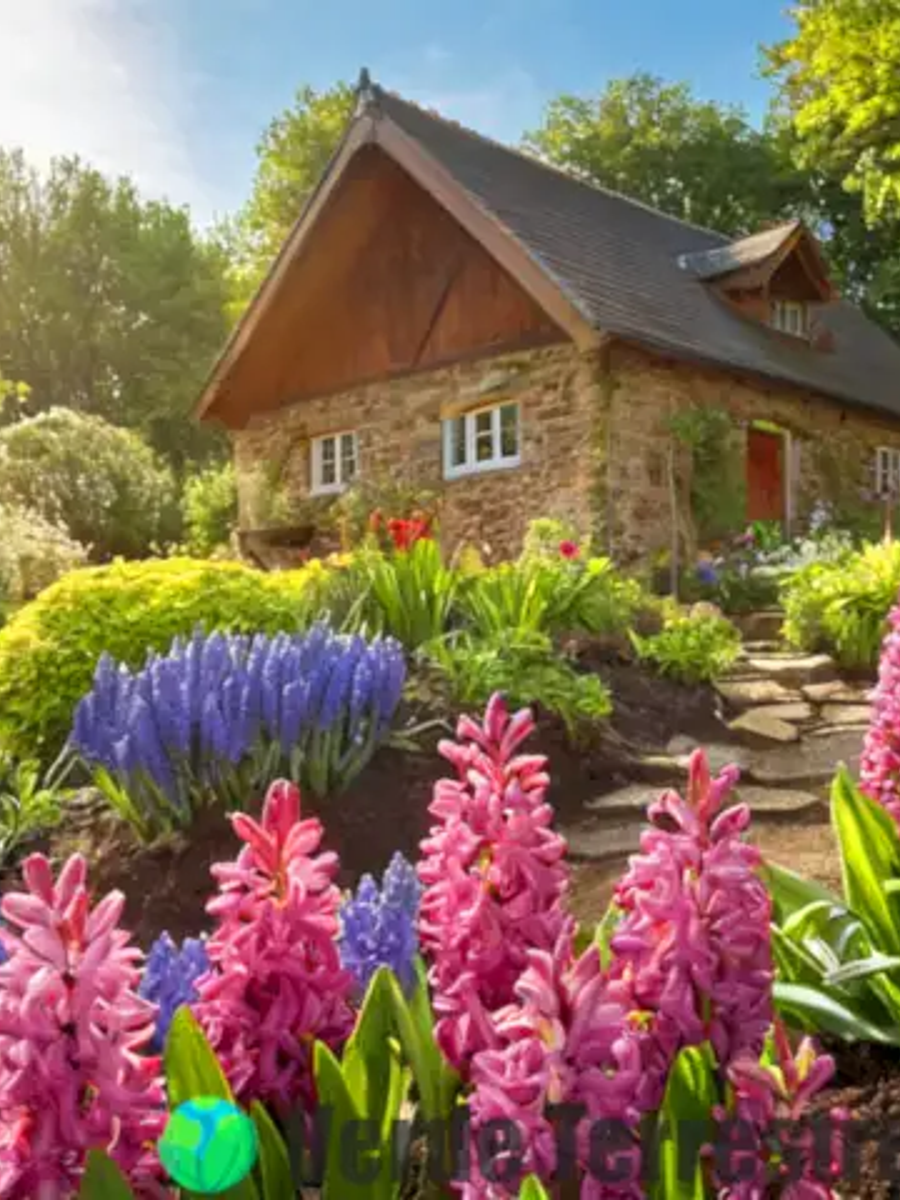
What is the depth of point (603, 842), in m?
4.691
